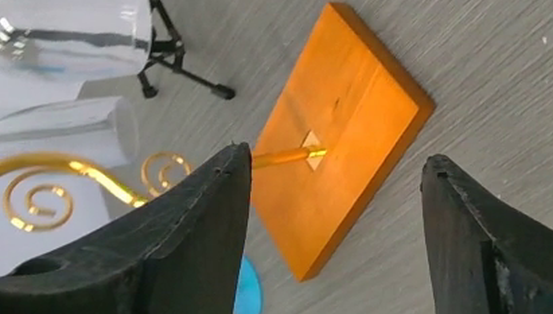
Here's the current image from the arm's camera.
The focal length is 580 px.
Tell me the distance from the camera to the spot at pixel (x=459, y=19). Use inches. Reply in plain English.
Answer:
Measured from the camera, the spot at pixel (x=459, y=19) is 14.4 inches away.
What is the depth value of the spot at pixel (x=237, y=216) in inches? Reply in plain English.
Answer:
The spot at pixel (x=237, y=216) lies at roughly 5.2 inches from the camera.
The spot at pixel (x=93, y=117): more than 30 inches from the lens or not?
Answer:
Nope
